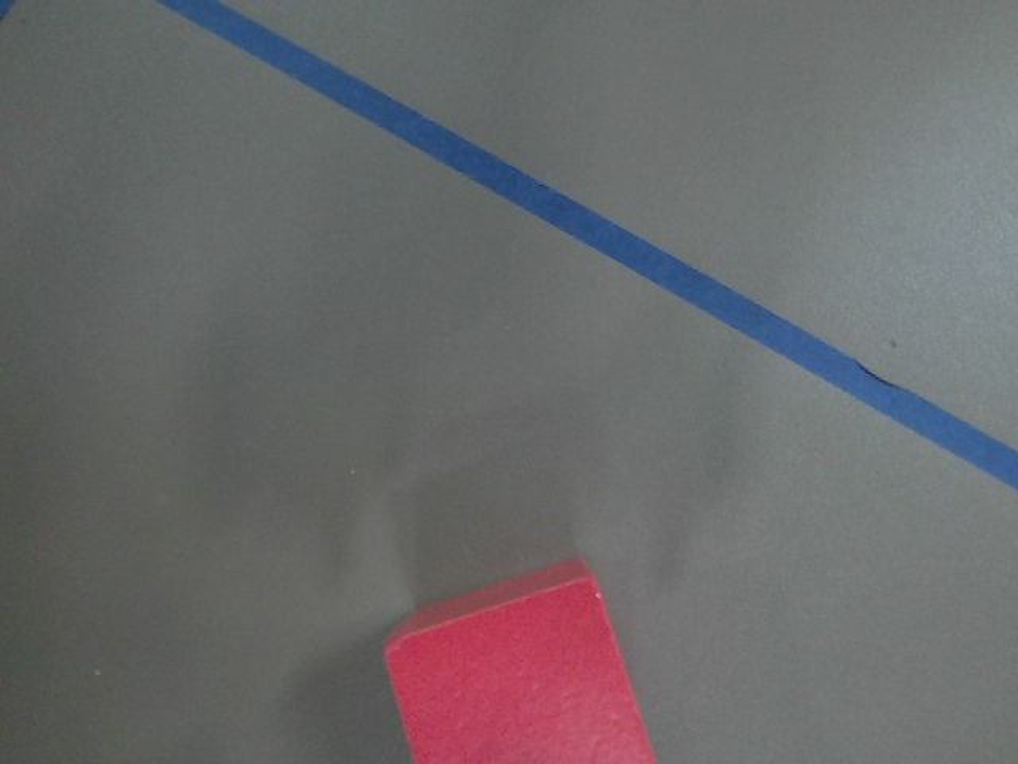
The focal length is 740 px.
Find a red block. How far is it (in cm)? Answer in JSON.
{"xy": [506, 672], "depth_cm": 17.0}
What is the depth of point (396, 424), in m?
0.23
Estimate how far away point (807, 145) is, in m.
0.23
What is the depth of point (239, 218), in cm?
23.5
